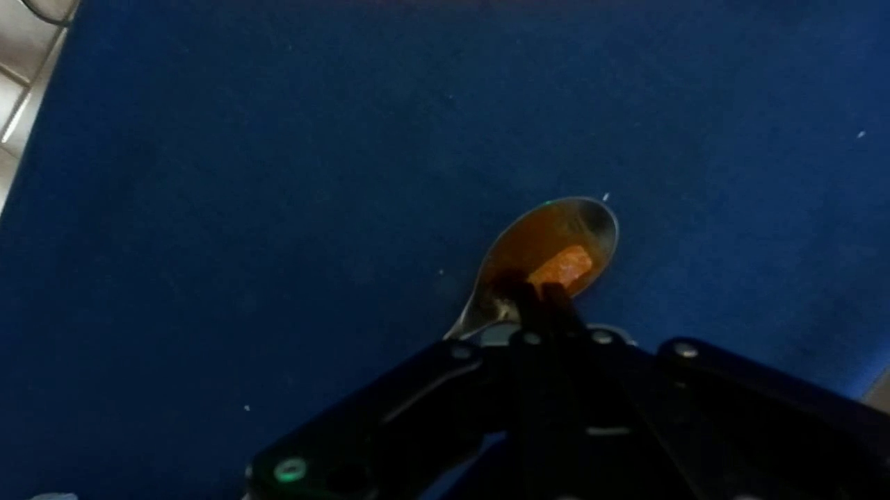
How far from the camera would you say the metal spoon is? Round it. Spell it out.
eighteen centimetres
